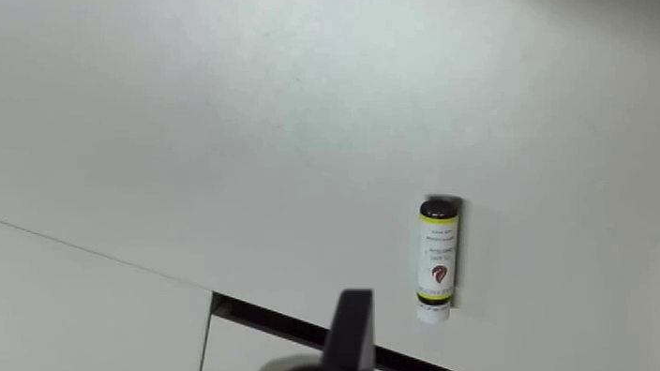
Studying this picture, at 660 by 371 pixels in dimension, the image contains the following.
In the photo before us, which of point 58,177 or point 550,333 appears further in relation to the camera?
point 58,177

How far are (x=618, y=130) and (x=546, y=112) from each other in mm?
42

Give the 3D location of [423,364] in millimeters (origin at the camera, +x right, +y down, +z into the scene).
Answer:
(66, 128, 477)

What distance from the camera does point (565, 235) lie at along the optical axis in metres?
0.409

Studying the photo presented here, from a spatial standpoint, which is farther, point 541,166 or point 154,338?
point 154,338

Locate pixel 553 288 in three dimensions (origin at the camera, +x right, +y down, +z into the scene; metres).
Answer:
(0.143, 0.066, 0.423)

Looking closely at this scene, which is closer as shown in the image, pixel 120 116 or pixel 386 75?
pixel 386 75

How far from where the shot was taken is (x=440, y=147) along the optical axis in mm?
414

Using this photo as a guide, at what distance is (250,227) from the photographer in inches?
18.59

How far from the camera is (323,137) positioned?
1.423 feet

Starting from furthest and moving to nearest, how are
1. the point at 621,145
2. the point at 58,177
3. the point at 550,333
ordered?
1. the point at 58,177
2. the point at 550,333
3. the point at 621,145

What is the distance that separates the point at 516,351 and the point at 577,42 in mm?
207

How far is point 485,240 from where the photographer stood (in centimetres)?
42.5

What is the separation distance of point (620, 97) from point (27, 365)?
487 millimetres

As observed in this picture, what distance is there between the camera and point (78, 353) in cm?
55.6

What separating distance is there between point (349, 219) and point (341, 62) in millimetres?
101

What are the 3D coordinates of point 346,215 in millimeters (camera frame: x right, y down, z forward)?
(11, 19, 449)

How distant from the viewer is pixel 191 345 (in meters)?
0.523

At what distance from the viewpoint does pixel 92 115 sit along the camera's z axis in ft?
1.562

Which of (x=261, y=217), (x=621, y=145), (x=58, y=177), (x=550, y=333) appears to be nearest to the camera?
(x=621, y=145)

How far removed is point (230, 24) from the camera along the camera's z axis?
0.426 metres

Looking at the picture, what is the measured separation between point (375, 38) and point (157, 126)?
0.514 feet

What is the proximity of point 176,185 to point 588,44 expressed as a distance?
0.276 m
